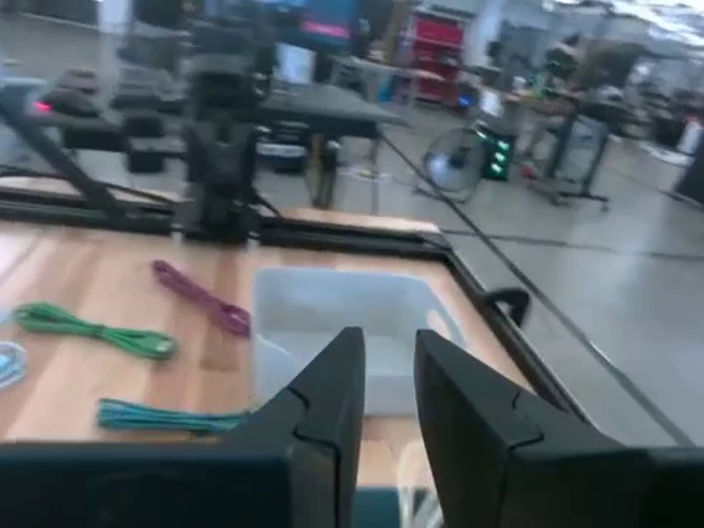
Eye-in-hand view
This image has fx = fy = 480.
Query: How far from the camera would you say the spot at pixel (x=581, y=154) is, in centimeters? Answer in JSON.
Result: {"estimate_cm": 440.8}
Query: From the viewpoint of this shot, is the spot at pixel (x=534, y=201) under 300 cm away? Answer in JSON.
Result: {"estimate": false}
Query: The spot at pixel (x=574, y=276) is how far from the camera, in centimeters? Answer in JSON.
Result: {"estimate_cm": 302.6}
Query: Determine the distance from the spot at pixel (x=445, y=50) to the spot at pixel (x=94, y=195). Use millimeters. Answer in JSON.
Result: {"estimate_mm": 4615}
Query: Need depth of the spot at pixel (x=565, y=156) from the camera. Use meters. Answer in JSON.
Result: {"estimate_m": 4.464}
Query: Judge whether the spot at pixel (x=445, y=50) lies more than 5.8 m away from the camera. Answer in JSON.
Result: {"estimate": false}
